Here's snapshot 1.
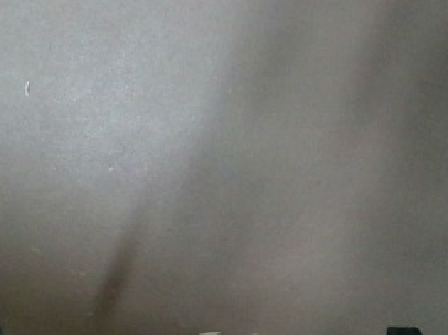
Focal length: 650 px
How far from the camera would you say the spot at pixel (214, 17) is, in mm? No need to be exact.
304 mm

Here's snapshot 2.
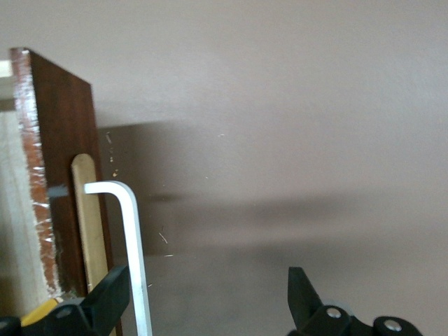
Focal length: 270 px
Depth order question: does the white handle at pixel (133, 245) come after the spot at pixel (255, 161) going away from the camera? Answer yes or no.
No

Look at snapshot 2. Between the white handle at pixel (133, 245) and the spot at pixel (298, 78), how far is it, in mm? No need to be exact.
273 mm

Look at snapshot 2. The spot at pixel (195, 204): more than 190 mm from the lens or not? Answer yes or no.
Yes

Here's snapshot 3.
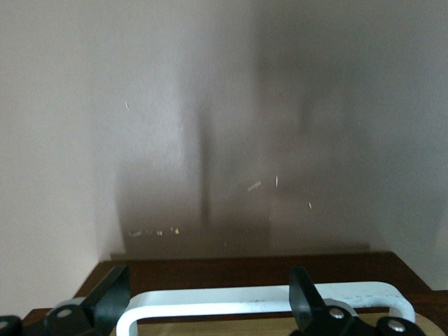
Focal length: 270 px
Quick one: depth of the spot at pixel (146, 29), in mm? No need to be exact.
242 mm

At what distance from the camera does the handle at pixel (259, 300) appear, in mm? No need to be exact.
158 mm

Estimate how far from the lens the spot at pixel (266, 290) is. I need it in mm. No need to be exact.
165 mm

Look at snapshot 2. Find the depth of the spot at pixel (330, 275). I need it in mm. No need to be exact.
354 mm

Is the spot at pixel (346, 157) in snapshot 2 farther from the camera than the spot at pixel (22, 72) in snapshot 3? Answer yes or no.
Yes

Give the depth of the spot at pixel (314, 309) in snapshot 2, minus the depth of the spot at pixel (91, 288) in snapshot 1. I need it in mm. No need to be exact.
-224 mm

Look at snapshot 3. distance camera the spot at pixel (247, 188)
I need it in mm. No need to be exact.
289 mm

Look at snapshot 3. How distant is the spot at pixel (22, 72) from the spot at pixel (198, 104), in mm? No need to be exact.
166 mm

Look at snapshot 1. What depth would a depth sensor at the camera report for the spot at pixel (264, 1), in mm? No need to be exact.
302 mm

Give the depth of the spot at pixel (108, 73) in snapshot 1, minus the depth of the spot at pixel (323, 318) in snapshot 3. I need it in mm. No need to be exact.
211 mm

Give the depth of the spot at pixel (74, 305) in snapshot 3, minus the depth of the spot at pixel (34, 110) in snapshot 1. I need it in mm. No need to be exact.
-204 mm

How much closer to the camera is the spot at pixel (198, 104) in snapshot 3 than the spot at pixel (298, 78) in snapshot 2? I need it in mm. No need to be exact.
71 mm

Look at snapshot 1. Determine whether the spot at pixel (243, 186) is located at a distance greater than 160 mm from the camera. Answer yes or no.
Yes

